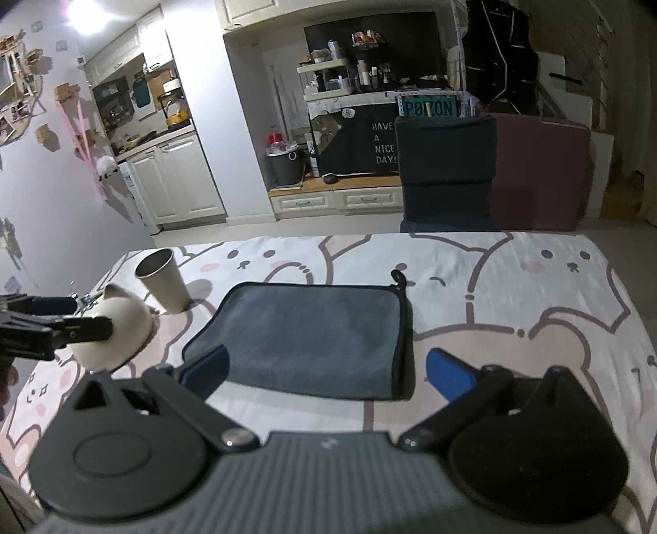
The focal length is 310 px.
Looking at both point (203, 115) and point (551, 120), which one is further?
point (203, 115)

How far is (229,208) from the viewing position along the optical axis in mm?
2386

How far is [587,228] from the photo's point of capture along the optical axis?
1.591 m

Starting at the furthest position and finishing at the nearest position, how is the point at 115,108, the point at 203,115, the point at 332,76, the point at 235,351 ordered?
the point at 115,108
the point at 203,115
the point at 332,76
the point at 235,351

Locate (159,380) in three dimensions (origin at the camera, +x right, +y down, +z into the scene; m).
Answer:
(-0.050, 0.030, 0.078)

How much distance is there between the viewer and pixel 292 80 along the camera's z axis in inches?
79.54

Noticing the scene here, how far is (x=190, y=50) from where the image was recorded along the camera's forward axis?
5.001 feet

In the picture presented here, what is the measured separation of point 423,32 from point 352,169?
1193 millimetres

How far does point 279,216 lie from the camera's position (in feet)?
7.687

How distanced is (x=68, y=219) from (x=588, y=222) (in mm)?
3026

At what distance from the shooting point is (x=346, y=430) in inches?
12.20

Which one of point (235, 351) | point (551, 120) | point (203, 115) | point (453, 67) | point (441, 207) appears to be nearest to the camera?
point (235, 351)

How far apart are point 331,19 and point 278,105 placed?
0.837m

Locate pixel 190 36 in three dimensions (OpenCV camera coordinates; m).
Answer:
(-0.954, -1.686, 1.449)

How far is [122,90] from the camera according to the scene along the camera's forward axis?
2.147 meters

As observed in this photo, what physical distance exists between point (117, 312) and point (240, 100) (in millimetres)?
1873

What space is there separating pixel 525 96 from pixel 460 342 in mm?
1810

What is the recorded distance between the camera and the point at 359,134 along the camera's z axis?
1.878 metres

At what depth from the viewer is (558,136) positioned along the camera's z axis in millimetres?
1252

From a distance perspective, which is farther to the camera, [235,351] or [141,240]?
[141,240]

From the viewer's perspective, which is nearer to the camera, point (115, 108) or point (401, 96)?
point (401, 96)

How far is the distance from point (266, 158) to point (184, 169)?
72.2 centimetres

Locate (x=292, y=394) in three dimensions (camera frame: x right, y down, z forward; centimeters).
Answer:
(-4.4, 14.2, 35.9)
